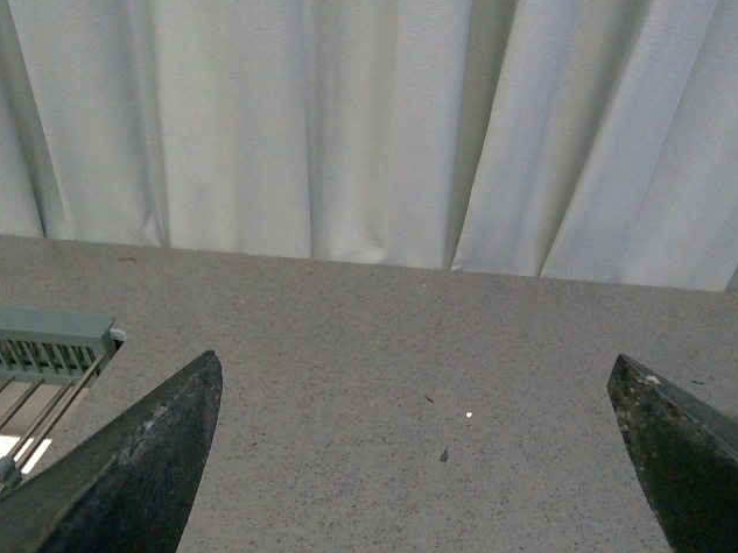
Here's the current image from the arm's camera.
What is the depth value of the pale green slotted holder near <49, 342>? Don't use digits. forty-nine centimetres
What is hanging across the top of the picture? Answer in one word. Curtain
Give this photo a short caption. Green rack on a speckled grey surface
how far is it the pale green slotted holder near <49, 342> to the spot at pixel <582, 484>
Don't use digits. fifty-four centimetres
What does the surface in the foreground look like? Grey, speckled and flat
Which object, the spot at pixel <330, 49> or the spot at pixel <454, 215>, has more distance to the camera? the spot at pixel <454, 215>
